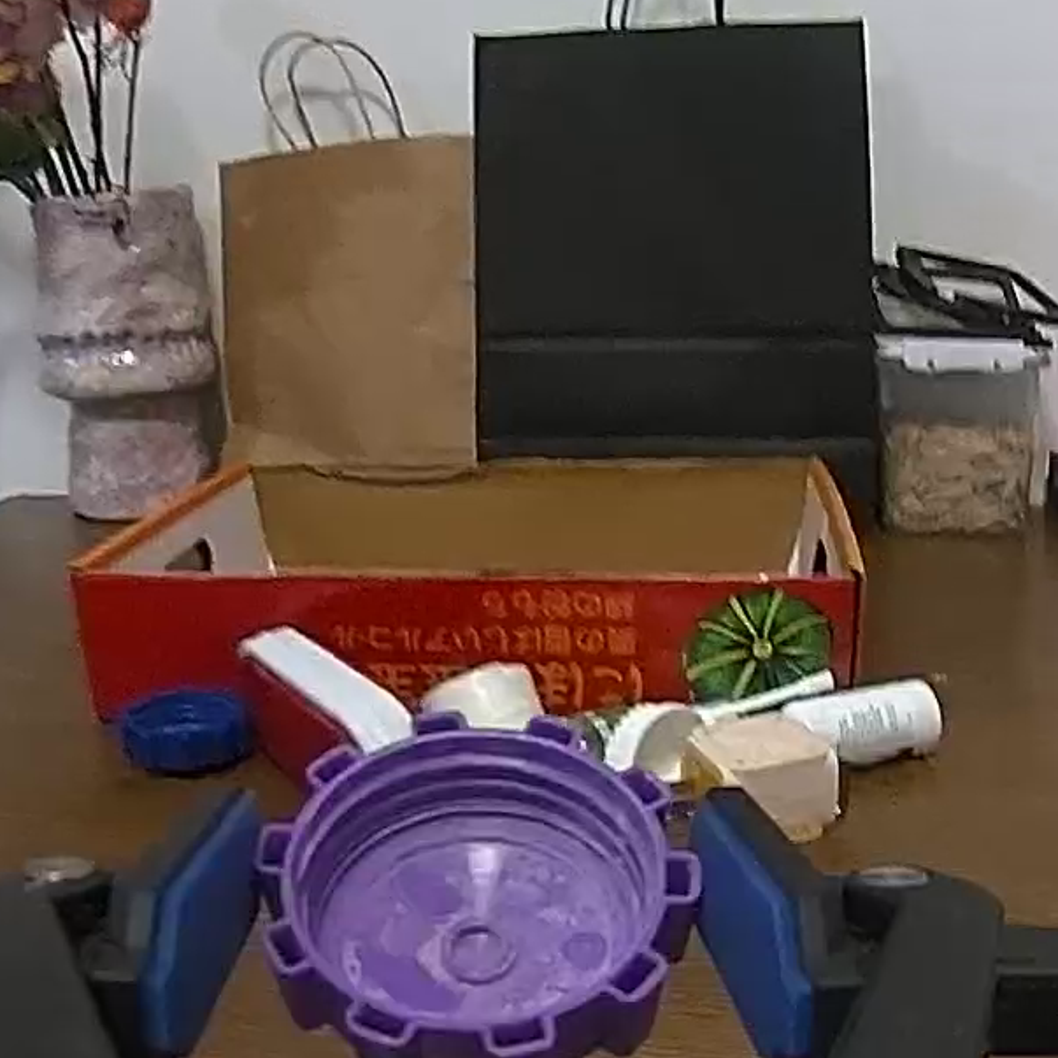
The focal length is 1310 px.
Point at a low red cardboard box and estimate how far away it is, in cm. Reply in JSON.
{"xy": [653, 536], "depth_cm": 72.3}
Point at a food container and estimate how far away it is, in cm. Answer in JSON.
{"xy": [957, 400], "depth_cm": 78.0}
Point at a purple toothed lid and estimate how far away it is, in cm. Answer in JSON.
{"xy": [478, 899], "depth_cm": 13.7}
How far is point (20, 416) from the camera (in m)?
1.071
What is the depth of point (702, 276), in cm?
79.2
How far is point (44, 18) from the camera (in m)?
0.782
